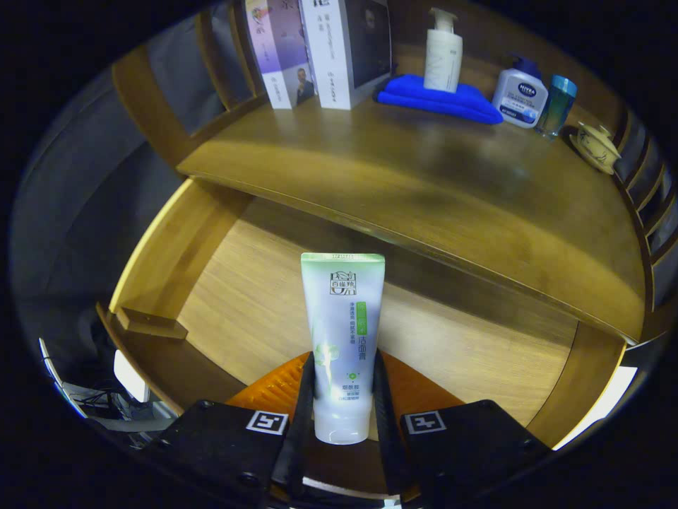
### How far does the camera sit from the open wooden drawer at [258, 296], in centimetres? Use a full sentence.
From the lens, the open wooden drawer at [258, 296] is about 24.1 cm away.

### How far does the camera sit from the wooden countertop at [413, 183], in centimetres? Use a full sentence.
From the lens, the wooden countertop at [413, 183] is about 14.2 cm away.

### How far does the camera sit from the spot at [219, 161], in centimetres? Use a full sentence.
From the lens, the spot at [219, 161] is about 18.2 cm away.

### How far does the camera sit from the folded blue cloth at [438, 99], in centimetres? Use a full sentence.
From the lens, the folded blue cloth at [438, 99] is about 17.1 cm away.

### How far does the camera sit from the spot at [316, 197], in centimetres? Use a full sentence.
From the lens, the spot at [316, 197] is about 14.5 cm away.

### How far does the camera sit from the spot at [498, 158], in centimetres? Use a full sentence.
From the lens, the spot at [498, 158] is about 14.8 cm away.

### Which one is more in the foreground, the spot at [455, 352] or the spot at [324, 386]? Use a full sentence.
Comparing the spot at [455, 352] and the spot at [324, 386], the smaller distance from the camera belongs to the spot at [324, 386].

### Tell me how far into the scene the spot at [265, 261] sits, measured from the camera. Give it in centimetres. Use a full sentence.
The estimated depth of the spot at [265, 261] from the camera is 26.1 cm.

